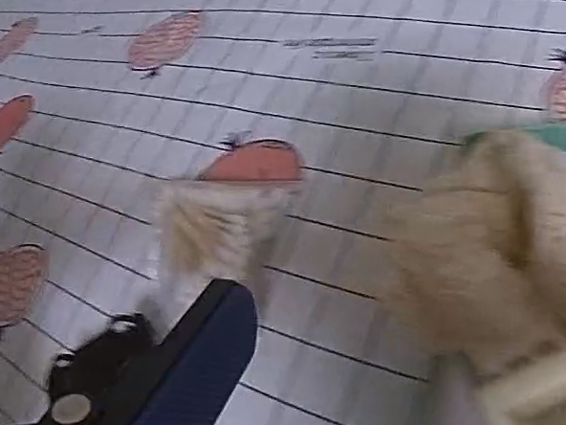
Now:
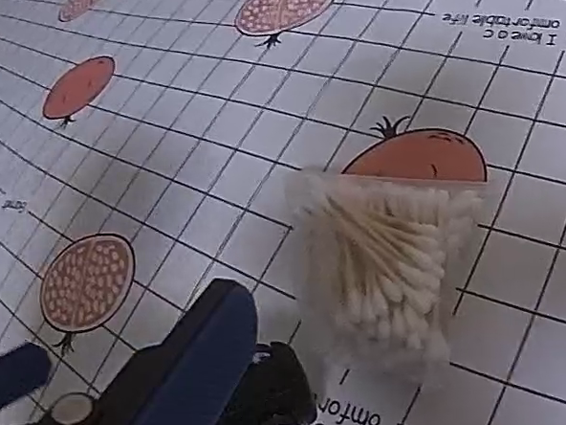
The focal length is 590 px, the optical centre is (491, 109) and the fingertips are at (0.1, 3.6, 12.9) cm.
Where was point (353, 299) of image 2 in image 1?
[187, 278]
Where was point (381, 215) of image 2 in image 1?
[208, 211]
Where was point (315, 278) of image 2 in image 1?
[159, 262]
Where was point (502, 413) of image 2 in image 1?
[300, 365]
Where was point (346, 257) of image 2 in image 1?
[183, 246]
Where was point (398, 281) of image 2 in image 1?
[217, 262]
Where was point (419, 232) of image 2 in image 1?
[232, 222]
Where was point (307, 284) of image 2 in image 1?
[154, 267]
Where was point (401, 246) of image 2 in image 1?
[220, 234]
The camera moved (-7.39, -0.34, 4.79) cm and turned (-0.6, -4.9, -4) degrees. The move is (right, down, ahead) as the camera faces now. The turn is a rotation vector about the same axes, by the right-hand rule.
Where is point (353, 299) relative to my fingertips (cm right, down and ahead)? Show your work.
In image 1: (187, 278)
Lens distortion: too large to triangulate
Estimated depth ≈ 19.2 cm
Right of the camera ≈ -4.8 cm
Down from the camera ≈ 6.5 cm
Offset = (right, down, depth) - fingertips = (-4.8, 6.5, 19.2) - (0.1, 3.6, 12.9) = (-4.9, 2.9, 6.3) cm
If I closed now, would that point be between the fingertips? no
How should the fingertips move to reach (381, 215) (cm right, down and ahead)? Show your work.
In image 1: (208, 211)
Lens distortion: too large to triangulate
Estimated depth ≈ 21.7 cm
Right of the camera = (x - centre x) · depth / focal length = (381 - 491) · 21.7 / 590 = -4.0 cm
Down from the camera = (y - centre y) · depth / focal length = (215 - 109) · 21.7 / 590 = 3.9 cm
Offset = (right, down, depth) - fingertips = (-4.0, 3.9, 21.7) - (0.1, 3.6, 12.9) = (-4.1, 0.3, 8.8) cm
If I closed now, would that point be between the fingertips? no
